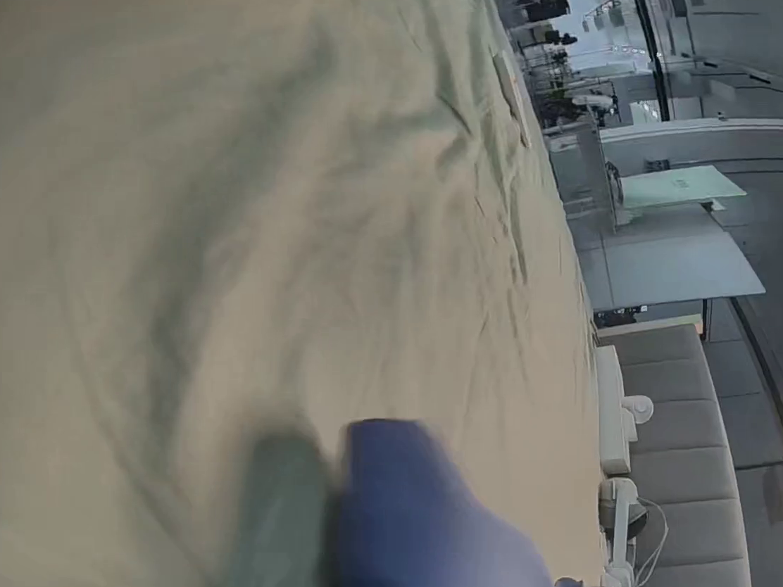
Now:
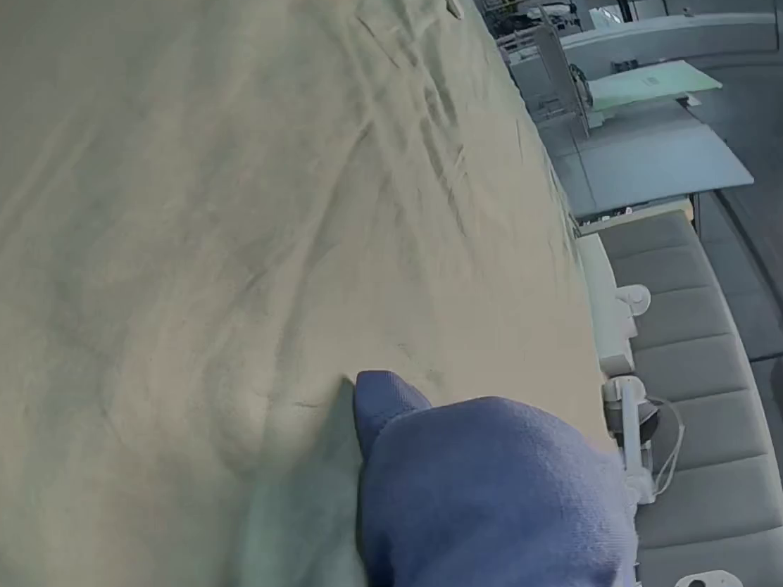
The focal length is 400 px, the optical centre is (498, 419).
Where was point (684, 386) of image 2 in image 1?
[673, 491]
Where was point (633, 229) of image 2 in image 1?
[645, 338]
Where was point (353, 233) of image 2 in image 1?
[479, 408]
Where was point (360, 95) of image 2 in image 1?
[482, 288]
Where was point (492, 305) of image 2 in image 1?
[535, 436]
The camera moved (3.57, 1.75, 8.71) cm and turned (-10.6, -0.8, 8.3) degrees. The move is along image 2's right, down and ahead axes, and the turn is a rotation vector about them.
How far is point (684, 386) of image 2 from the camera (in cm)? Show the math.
Match in image 1: (673, 491)
Lens distortion: too large to triangulate
Estimated depth ≈ 88.2 cm
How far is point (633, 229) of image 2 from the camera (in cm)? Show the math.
Match in image 1: (645, 338)
Lens distortion: too large to triangulate
Estimated depth ≈ 110.4 cm
